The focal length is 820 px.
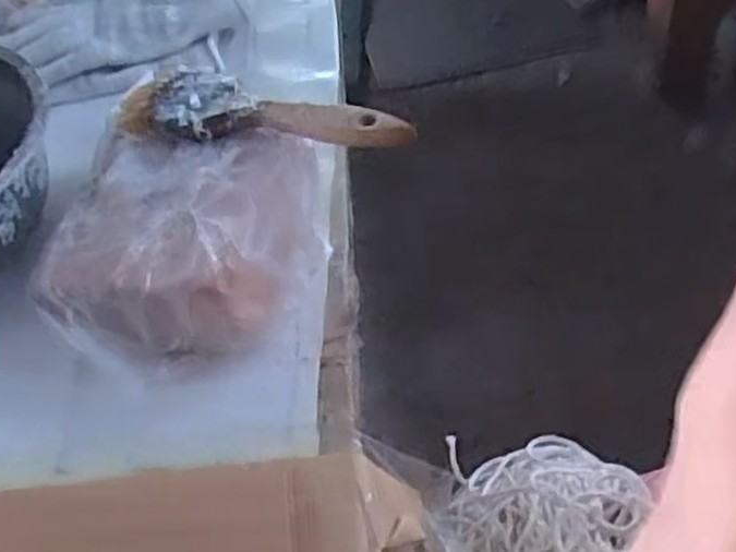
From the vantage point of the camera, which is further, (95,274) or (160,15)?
(160,15)

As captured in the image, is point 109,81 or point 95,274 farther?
point 109,81

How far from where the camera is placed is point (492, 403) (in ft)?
4.827

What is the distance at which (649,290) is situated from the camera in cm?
156.7

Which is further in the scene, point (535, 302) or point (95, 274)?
point (535, 302)

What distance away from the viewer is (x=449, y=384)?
58.51 inches

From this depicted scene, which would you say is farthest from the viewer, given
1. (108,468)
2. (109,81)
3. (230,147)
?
(109,81)

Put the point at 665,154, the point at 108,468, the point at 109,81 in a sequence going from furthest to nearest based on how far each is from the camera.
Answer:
1. the point at 665,154
2. the point at 109,81
3. the point at 108,468

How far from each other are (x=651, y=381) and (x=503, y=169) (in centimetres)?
48.0

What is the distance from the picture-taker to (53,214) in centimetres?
52.1

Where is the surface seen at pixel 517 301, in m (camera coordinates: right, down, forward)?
(0.281, 0.048, 1.549)

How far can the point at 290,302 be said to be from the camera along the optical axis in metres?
0.415

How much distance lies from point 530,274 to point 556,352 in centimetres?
15.6

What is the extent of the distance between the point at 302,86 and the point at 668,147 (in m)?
1.045

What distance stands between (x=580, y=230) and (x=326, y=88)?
1032 mm

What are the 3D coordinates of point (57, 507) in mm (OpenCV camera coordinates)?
(-136, 102, 362)

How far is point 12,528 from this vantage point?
13.89 inches

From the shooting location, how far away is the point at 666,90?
1.431 metres

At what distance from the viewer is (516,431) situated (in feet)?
4.776

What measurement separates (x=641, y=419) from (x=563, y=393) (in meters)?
0.148

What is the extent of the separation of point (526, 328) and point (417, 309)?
0.697ft

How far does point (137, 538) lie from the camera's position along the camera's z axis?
0.352m

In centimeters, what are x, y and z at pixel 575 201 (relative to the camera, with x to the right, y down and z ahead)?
(38.5, -13.9, 152.8)
